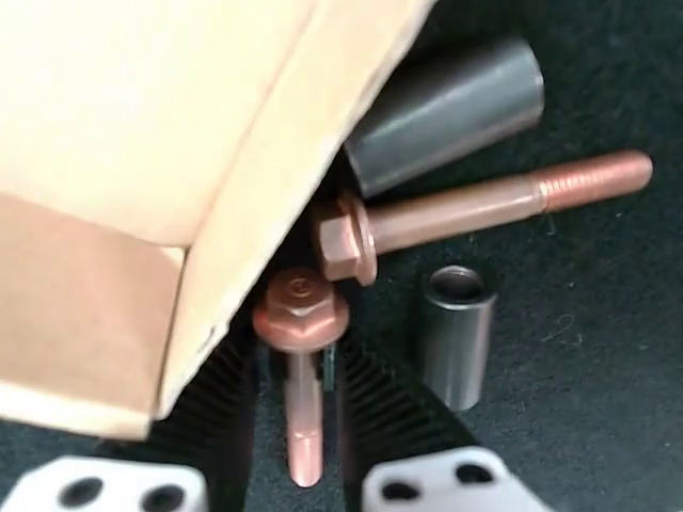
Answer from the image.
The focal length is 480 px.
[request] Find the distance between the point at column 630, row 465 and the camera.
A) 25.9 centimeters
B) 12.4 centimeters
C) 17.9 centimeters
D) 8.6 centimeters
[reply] C
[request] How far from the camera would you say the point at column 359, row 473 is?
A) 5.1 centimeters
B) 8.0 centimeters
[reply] B
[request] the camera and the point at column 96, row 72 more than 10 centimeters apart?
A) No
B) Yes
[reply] A
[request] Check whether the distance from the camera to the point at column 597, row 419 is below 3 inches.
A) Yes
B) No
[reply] B
